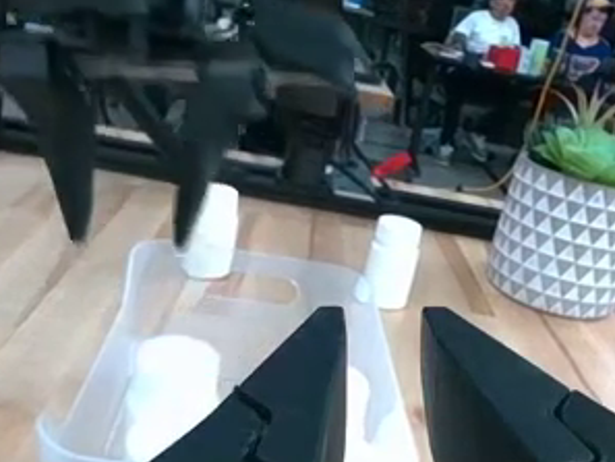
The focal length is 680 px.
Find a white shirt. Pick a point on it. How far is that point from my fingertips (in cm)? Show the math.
Where the fingertips would meet: pixel (399, 345), depth ≈ 10.9 cm
White shirt: pixel (487, 32), depth ≈ 349.9 cm
Forward = object depth - fingertip depth = 349.9 - 10.9 = 339.0 cm
Right of the fingertips ≈ 79.1 cm
Down from the fingertips ≈ -105.1 cm
Straight-line distance = √(forward² + right² + down²) = √(339.0² + 79.1² + (-105.1)²) = 363.6 cm
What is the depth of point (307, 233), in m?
0.693
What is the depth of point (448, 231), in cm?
78.0
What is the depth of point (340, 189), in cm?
77.4
